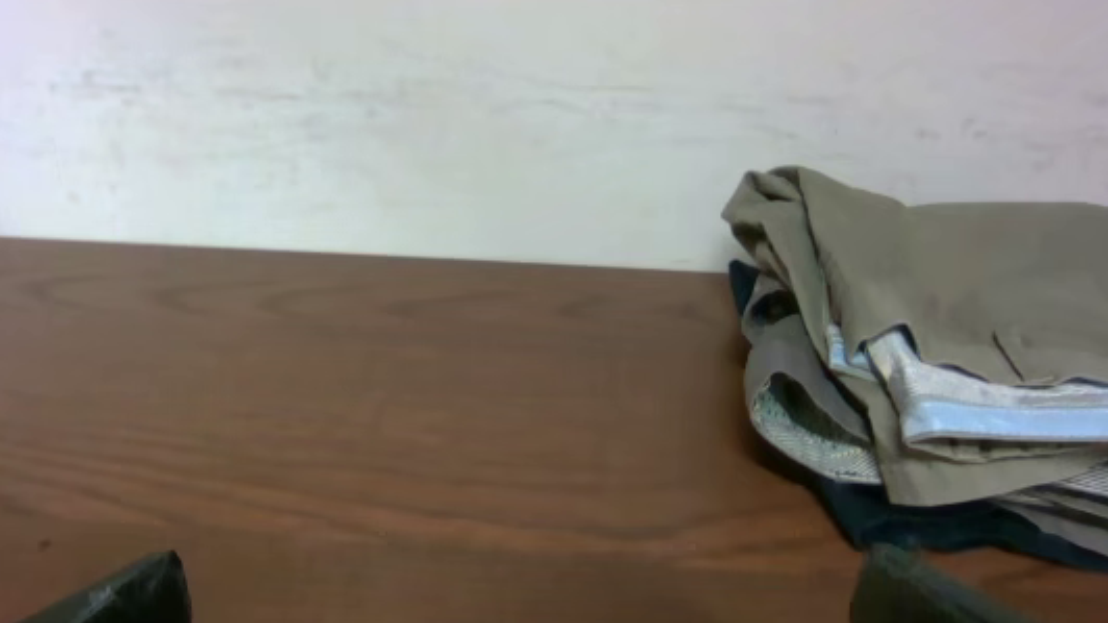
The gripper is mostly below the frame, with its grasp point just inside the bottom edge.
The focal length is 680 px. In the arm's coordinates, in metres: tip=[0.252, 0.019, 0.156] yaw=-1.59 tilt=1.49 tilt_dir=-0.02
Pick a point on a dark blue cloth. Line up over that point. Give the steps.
Dark blue cloth: pixel (938, 524)
Where the gripper would land: below the picture
Error right in the picture ≈ 0.204 m
Error up in the picture ≈ 0.183 m
Picture right, in the arm's axes = (cos(yaw), sin(yaw)) = (cos(-1.59), sin(-1.59)) = (-0.019, -1.000)
Picture up, in the arm's axes = (-sin(yaw), cos(yaw)) = (1.000, -0.019)
Move = error right × picture right + error up × picture up = 0.204 × (-0.019, -1.000) + 0.183 × (1.000, -0.019) = (0.179, -0.207) m
New position = tip + move = (0.252, 0.019) + (0.179, -0.207) = (0.431, -0.188) m
Distance to move = √(0.179² + (-0.207)²) = 0.274 m
Lined up before moving (within 0.02 m)? 0.274 ≥ 0.02, so no
